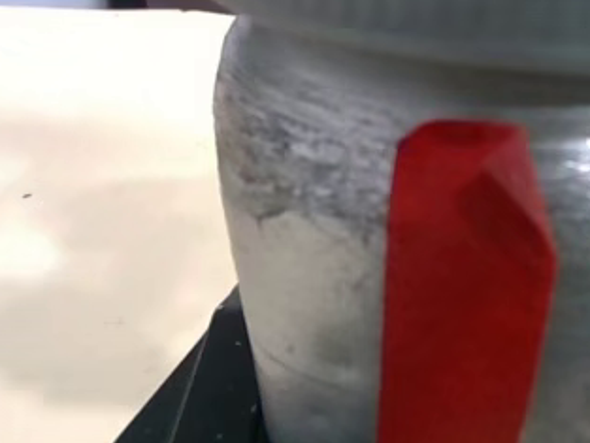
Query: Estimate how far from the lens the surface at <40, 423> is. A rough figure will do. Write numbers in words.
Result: twenty-eight centimetres
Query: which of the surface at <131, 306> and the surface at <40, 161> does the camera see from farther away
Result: the surface at <40, 161>
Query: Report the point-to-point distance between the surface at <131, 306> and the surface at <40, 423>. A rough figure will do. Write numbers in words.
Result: seven centimetres
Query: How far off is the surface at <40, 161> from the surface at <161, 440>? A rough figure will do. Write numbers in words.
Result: forty-three centimetres
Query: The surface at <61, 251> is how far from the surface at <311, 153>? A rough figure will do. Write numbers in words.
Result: thirty-five centimetres
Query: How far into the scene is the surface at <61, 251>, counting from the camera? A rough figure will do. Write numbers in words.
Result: thirty-eight centimetres
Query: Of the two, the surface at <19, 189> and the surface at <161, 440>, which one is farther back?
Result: the surface at <19, 189>
